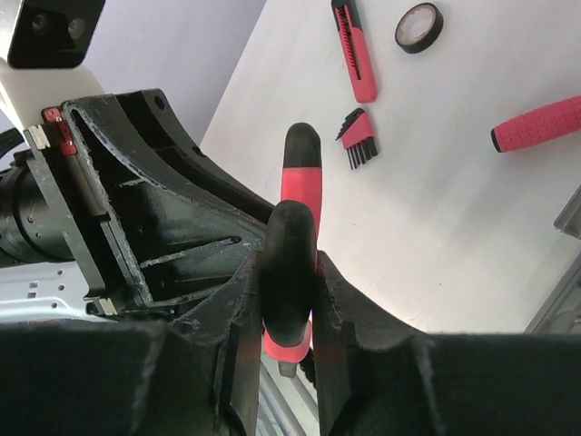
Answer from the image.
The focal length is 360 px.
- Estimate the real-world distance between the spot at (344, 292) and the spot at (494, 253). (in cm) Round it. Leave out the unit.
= 20
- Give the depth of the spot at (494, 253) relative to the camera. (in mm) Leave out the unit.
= 248
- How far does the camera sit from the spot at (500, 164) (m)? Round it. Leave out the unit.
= 0.26
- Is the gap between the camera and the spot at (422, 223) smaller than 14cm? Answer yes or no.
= no
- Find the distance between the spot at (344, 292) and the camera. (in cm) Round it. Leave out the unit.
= 10
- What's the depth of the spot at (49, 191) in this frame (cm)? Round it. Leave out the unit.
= 15
